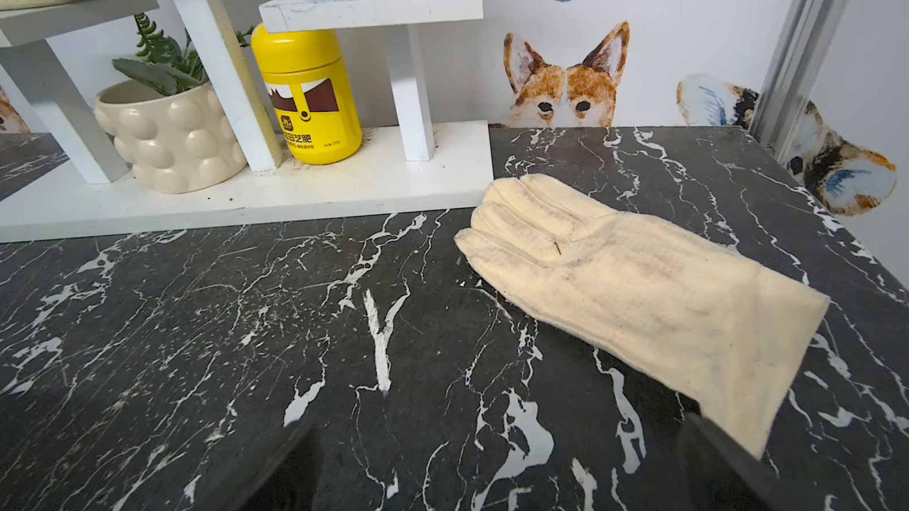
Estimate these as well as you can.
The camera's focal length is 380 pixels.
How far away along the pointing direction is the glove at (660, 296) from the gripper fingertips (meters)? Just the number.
0.140

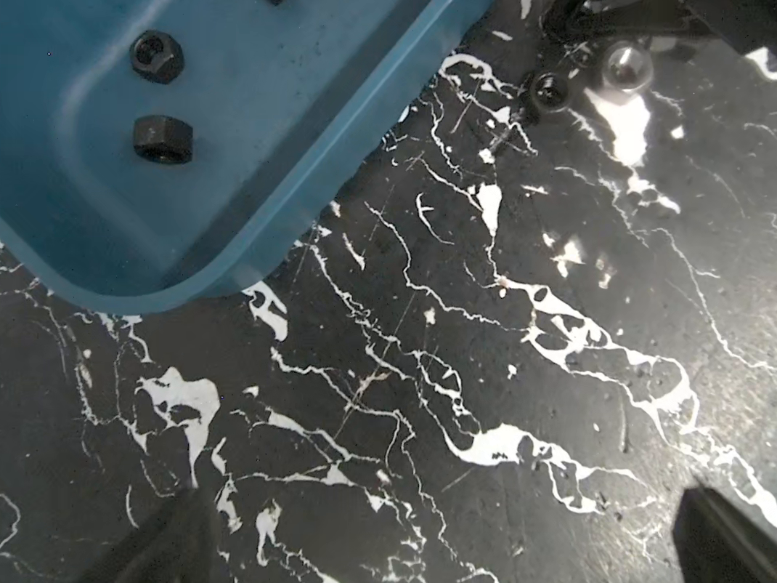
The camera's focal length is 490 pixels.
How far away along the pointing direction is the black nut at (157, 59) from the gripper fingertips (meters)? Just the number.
0.185

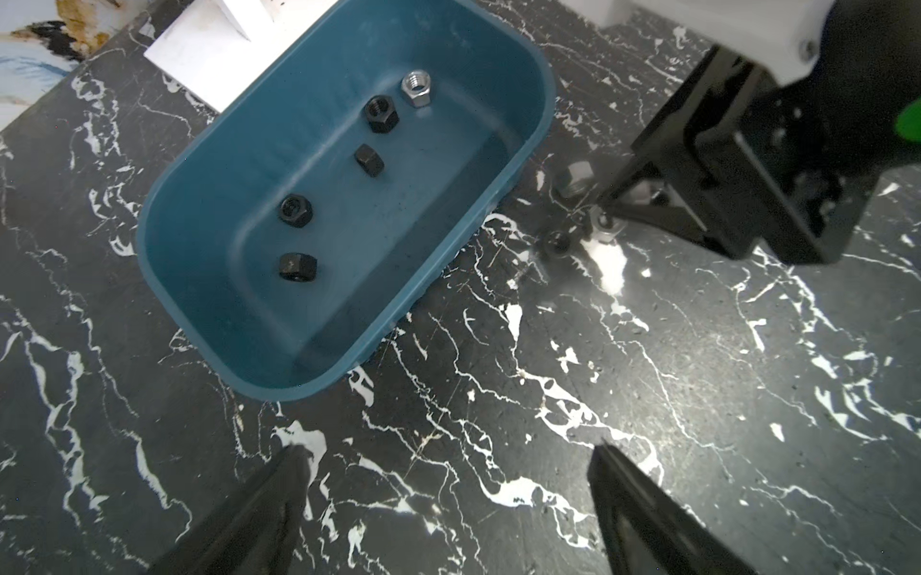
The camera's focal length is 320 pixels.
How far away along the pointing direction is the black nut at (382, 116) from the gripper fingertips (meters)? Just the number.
0.212

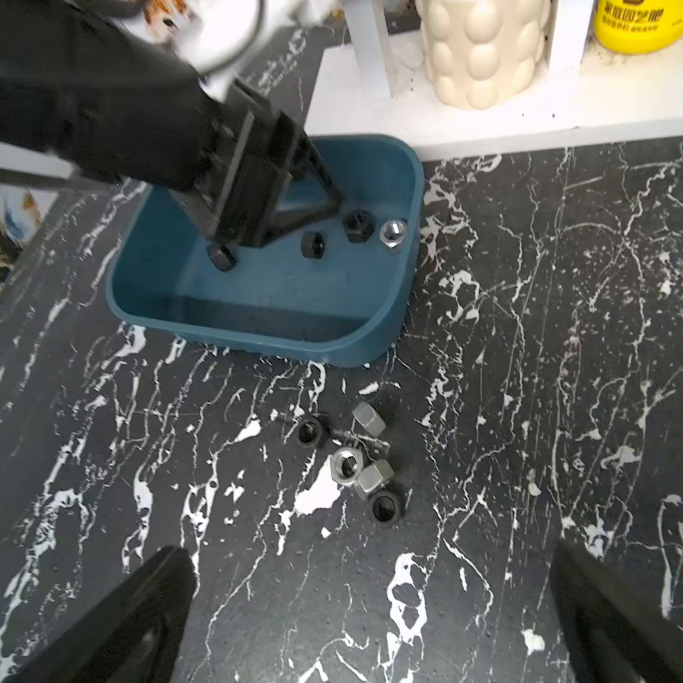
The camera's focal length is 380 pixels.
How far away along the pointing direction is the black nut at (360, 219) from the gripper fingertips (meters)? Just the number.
0.274

